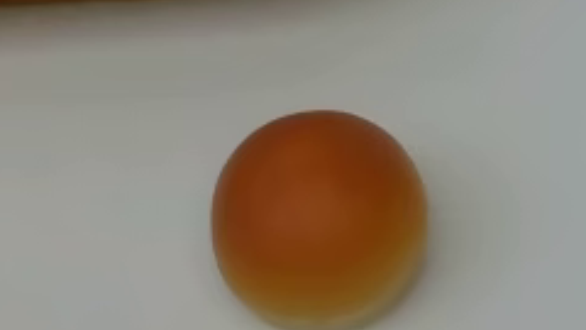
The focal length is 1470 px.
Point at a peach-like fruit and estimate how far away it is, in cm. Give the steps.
Location: (318, 221)
Edges: (211, 222), (426, 222)
Size in pixels = 426 - 211 = 215 px
Physical size ≈ 6.4 cm
Distance = focal length · physical size / size in pixels = 1470 · 6.4 / 215 = 43.8 cm
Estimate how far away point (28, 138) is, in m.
0.51
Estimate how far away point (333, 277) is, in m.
0.42
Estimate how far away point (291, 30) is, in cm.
52.9
